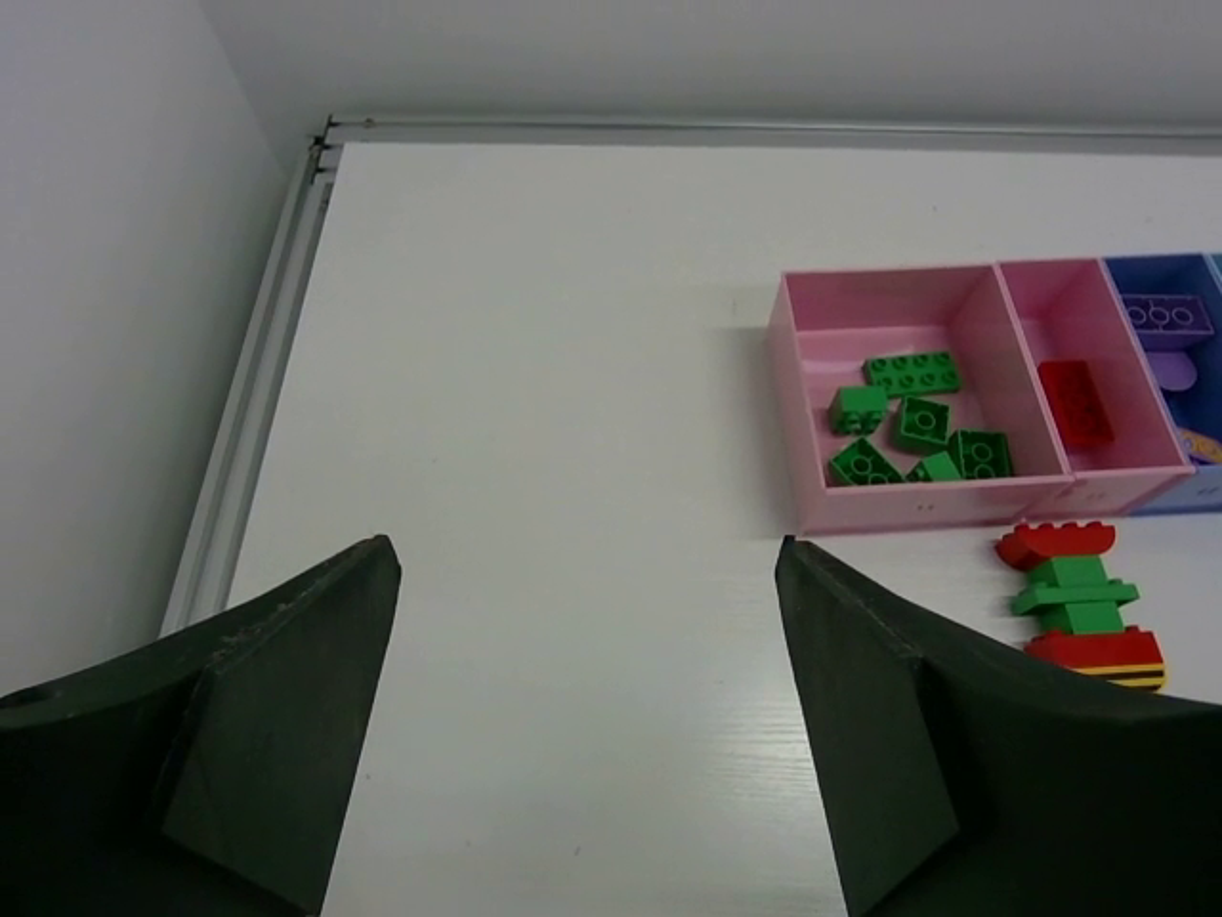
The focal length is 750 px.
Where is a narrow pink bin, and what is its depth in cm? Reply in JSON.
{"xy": [837, 319], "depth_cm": 55.4}
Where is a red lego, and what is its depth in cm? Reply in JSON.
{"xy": [1028, 545], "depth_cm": 46.4}
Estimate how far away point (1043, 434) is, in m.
0.458
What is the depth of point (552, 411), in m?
0.538
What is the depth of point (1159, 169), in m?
0.642
